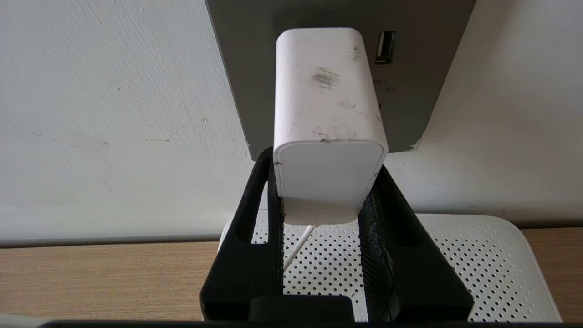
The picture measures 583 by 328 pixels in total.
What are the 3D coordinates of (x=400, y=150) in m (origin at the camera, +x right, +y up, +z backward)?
(0.053, 0.008, -0.146)

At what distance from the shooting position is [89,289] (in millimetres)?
224

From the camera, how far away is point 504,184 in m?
0.174

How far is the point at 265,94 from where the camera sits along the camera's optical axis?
0.116m

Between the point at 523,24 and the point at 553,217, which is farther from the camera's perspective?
the point at 553,217

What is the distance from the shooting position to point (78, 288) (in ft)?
0.743

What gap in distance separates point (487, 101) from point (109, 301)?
0.877 ft

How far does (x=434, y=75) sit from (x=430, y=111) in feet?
0.061

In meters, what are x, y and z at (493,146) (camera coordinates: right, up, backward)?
(0.100, 0.010, -0.145)

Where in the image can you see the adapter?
(326, 123)

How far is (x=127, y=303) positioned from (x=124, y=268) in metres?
0.028

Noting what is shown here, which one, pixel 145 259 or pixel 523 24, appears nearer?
pixel 523 24

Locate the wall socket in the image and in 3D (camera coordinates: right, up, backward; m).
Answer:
(428, 68), at (0.051, 0.036, -0.109)

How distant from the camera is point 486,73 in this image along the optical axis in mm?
112

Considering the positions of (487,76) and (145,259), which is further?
(145,259)

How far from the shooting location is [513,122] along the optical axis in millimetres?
133

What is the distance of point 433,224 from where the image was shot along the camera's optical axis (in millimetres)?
201

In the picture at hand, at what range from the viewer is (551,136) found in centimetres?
14.2

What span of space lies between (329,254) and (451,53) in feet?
0.458
